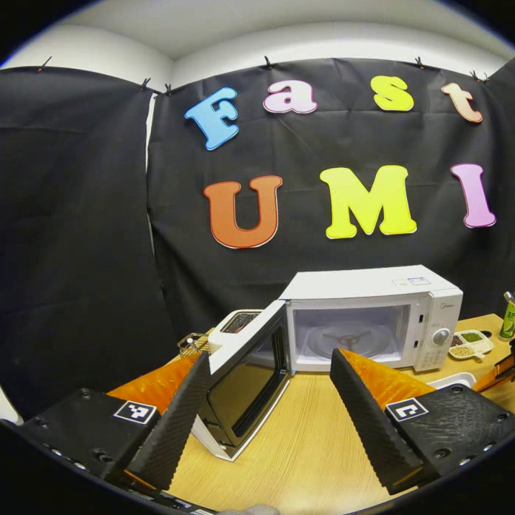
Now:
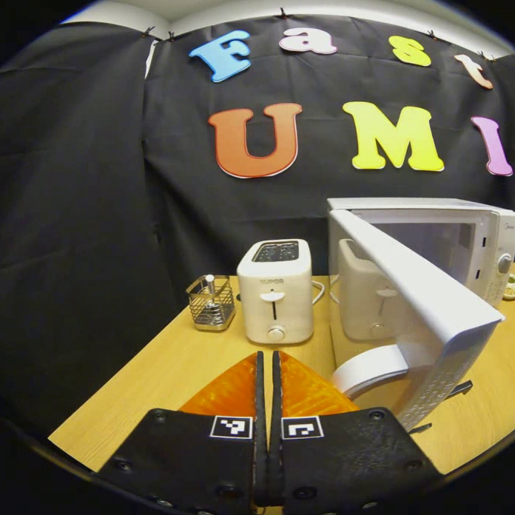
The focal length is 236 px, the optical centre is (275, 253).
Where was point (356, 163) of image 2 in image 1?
[329, 233]
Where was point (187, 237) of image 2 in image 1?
[188, 293]
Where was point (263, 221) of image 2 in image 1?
[250, 285]
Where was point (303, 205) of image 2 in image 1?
[283, 272]
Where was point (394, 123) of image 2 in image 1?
[368, 187]
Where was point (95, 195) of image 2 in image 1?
[111, 258]
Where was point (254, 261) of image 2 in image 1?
[222, 331]
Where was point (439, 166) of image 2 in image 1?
[411, 227]
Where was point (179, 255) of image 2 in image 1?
[182, 308]
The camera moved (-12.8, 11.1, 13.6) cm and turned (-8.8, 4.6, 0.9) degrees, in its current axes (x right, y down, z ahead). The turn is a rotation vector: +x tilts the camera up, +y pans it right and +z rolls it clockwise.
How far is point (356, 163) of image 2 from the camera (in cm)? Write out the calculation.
Match in image 1: (329, 233)
Lens distortion: too large to triangulate
Estimated depth ≈ 66.7 cm
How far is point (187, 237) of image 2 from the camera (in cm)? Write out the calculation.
Match in image 1: (188, 293)
Lens distortion: too large to triangulate
Estimated depth ≈ 74.3 cm
